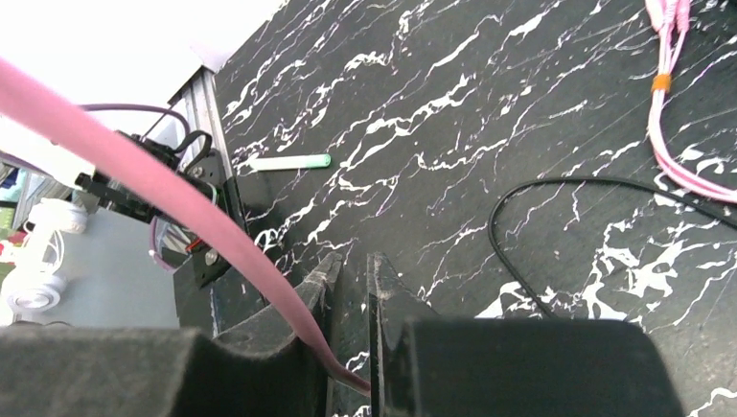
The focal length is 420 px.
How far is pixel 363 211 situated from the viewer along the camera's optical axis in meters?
0.381

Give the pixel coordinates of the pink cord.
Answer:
[159, 178]

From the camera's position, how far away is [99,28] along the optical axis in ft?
1.986

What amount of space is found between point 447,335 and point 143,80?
0.778 metres

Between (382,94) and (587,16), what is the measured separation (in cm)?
19.3

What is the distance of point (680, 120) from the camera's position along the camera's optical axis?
0.848 ft

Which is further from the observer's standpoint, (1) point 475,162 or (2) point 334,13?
(2) point 334,13

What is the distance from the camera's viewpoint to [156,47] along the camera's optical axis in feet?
2.138

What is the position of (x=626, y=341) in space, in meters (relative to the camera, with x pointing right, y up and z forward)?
(0.021, -0.011, 0.033)

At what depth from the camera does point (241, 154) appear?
0.541 meters

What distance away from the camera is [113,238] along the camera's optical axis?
2.193ft

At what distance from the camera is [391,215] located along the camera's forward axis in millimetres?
362

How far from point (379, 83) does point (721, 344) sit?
13.76 inches

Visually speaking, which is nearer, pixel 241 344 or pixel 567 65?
pixel 241 344

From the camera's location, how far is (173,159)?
1.497 ft

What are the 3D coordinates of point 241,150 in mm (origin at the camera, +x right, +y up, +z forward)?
(-166, 76, 545)

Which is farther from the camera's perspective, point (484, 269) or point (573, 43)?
point (573, 43)

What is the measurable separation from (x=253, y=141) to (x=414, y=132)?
9.60 inches
